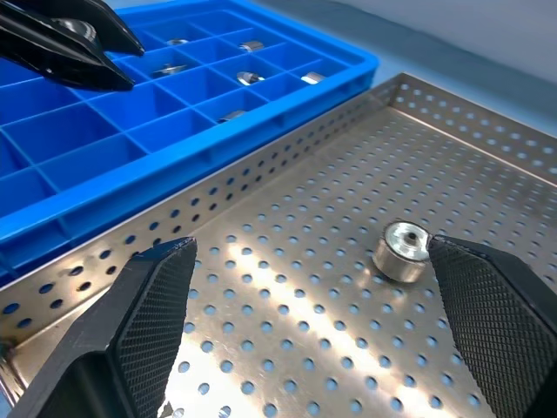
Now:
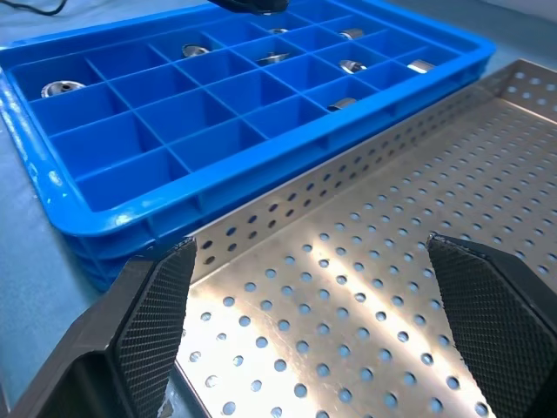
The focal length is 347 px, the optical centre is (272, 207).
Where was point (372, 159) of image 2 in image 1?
[263, 170]
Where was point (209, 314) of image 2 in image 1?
hidden
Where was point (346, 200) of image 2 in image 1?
[240, 212]
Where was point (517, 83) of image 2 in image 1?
[403, 93]
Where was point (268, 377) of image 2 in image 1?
hidden
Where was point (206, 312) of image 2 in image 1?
hidden
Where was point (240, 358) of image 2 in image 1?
hidden
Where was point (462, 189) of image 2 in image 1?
[353, 194]
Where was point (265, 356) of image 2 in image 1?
hidden
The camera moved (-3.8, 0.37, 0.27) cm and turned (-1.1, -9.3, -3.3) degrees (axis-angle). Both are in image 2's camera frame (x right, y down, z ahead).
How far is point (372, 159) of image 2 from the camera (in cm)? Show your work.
In image 1: (263, 170)
Lens distortion: small
Corrected for the turn = (263, 170) rotated by (1.1, 9.3, 3.3) degrees = (322, 164)
Parallax in x = 322 - 372 = -50 px
Pixels from centre = 322 - 272 = 50 px
Depth = (focal length · move right - pixels from centre · move ahead) / parallax = (347 · (-3.8) - 50 · 0.27) / (-50) = (-1318.6 - 13.5) / (-50) = -1332.1 / (-50) = 26.6 cm
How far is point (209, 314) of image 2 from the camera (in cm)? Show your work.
In image 1: hidden, so can't triangulate
Depth ≈ 19.8 cm
